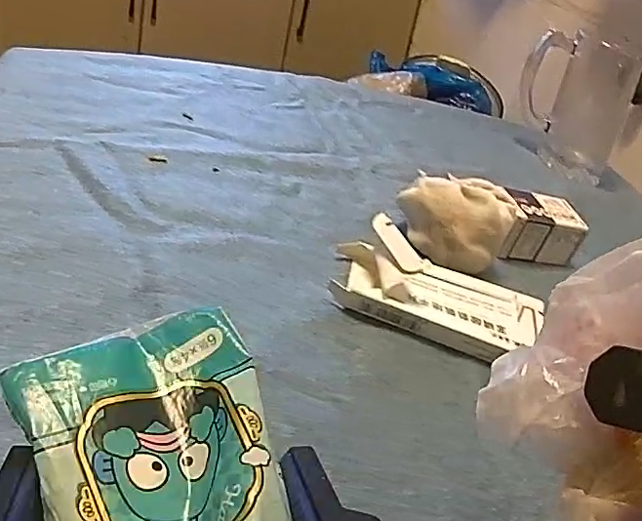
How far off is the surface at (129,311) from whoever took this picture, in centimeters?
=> The depth is 25.0 centimeters.
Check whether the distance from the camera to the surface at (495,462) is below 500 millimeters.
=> yes
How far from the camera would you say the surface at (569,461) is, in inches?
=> Depth: 5.7 inches.
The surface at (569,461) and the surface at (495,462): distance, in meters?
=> Just about 0.104 meters.
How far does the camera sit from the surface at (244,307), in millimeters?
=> About 276 millimeters.
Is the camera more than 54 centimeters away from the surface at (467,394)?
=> no
